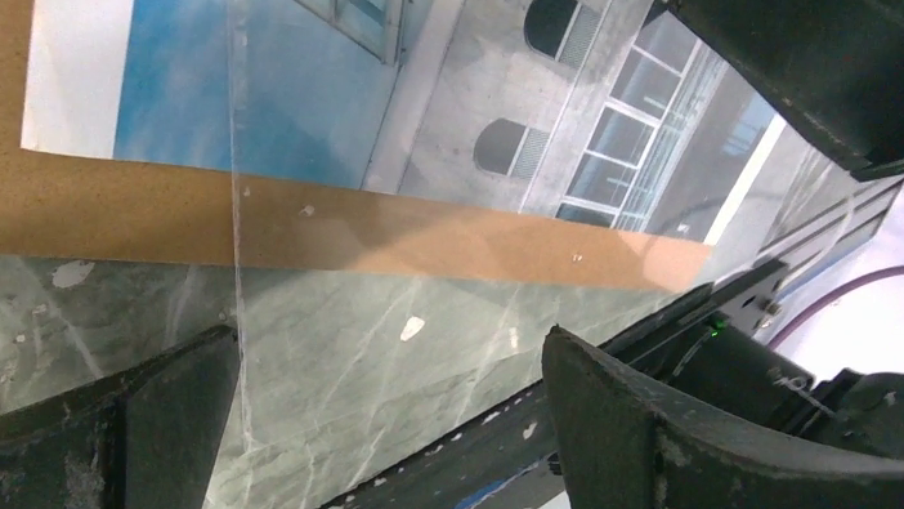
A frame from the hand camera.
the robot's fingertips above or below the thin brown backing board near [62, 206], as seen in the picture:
Below
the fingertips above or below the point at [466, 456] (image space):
Above
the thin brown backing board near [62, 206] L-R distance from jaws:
Left by 0.06 m
